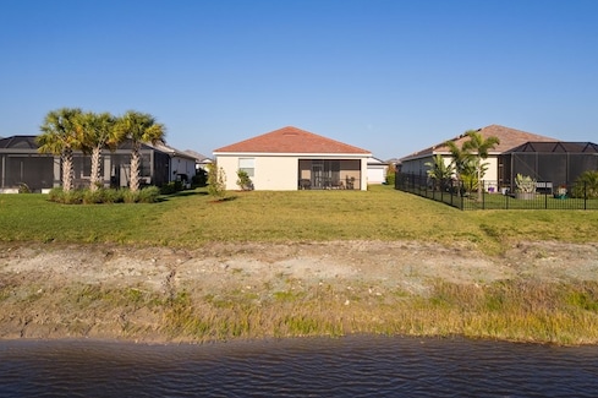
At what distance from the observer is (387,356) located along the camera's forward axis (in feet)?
32.5

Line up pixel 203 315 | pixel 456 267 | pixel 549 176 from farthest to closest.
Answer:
pixel 549 176
pixel 456 267
pixel 203 315

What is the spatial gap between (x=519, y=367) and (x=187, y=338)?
614 centimetres

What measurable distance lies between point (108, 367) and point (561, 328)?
888 cm

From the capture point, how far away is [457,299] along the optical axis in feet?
42.3

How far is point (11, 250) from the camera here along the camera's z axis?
1546 centimetres

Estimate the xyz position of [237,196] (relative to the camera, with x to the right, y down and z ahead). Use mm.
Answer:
(-3554, -145, 31509)

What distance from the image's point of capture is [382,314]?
39.3 feet

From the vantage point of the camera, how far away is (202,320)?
11454 mm

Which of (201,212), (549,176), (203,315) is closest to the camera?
(203,315)

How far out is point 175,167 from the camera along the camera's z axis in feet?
153

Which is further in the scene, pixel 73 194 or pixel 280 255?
pixel 73 194

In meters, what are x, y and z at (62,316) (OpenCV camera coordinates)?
(-5.05, 2.51, 11.63)

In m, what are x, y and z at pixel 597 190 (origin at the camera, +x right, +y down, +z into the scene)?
(16.28, -0.47, 29.89)

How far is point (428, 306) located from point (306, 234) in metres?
6.39

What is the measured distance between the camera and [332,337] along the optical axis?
11.0m

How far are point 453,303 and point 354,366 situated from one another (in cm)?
423

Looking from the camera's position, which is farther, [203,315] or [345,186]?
[345,186]

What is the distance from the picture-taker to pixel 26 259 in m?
14.8

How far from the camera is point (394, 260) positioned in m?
15.5

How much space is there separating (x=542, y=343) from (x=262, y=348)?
5.55 m

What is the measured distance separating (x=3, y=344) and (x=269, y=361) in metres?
5.21

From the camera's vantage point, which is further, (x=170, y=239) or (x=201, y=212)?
(x=201, y=212)
